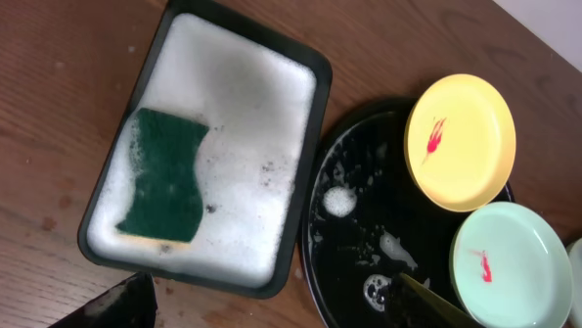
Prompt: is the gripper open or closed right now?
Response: it looks open

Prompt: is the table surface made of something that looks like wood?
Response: yes, brown wood

Prompt: Is the sponge at (164, 186) to your left, gripper-wise? Answer yes or no.
Response: yes

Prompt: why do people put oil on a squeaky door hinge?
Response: oil reduces the friction between the metal parts so they move smoothly and quietly.

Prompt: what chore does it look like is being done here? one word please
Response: dishwashing

